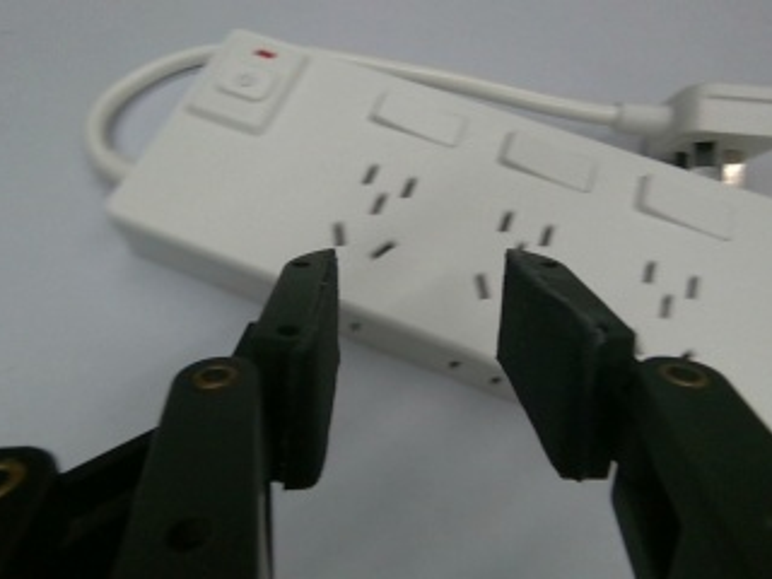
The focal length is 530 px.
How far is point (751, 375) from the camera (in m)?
0.142
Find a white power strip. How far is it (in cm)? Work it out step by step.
Location: (312, 155)
Edges: (455, 376), (537, 123)
Span in pixels = √((537 − 455)² + (376 − 123)²) = 266 px
True span ≈ 8.8 cm
Distance from the camera = focal length × true span / span in pixels = 530 × 8.8 / 266 = 17.5 cm
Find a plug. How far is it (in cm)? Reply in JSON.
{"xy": [729, 124], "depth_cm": 16.9}
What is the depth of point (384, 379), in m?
0.164
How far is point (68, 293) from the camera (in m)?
0.172
